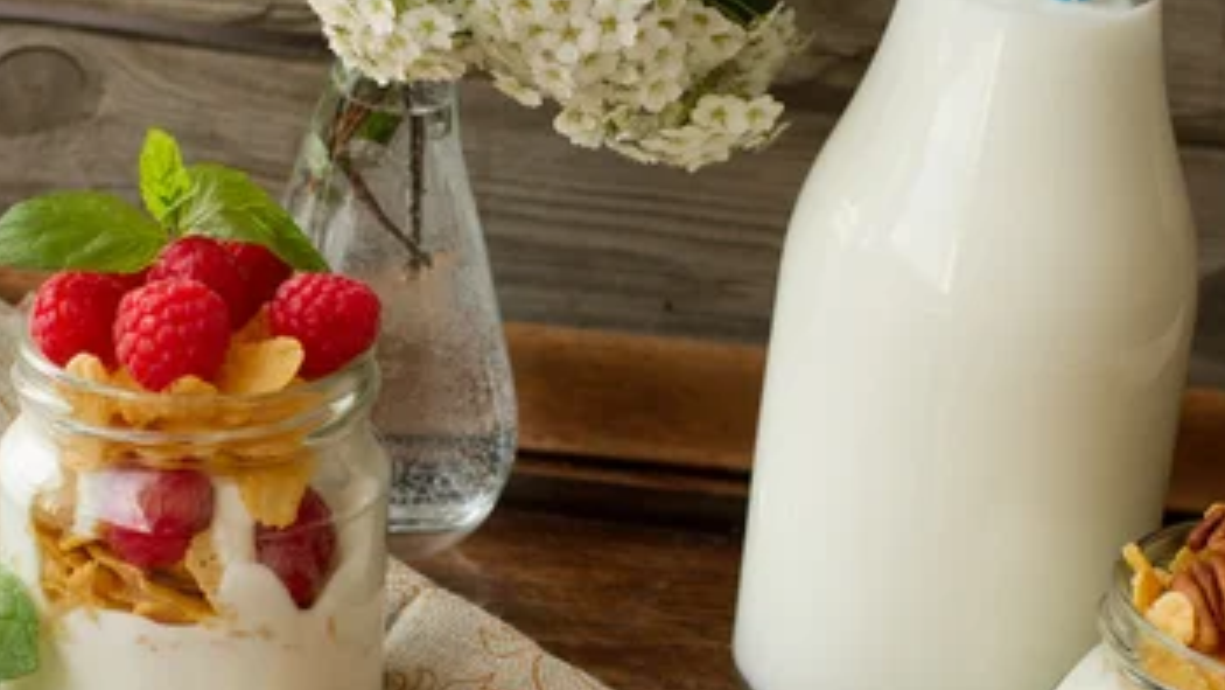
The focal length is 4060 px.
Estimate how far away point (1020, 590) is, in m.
0.824
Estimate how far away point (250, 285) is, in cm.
80.3
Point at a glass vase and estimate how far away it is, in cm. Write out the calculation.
Pixel: (425, 292)
Edges: (369, 78), (467, 534)
Apparent span = sqrt((467 - 369)^2 + (534 - 78)^2) = 466 px
Physical span ≈ 10.2 cm
Distance from the camera = focal length * physical span / apparent span = 4060 * 10.2 / 466 = 88.9 cm
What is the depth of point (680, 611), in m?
0.903
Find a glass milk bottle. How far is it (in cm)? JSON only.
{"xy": [974, 302], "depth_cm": 80.0}
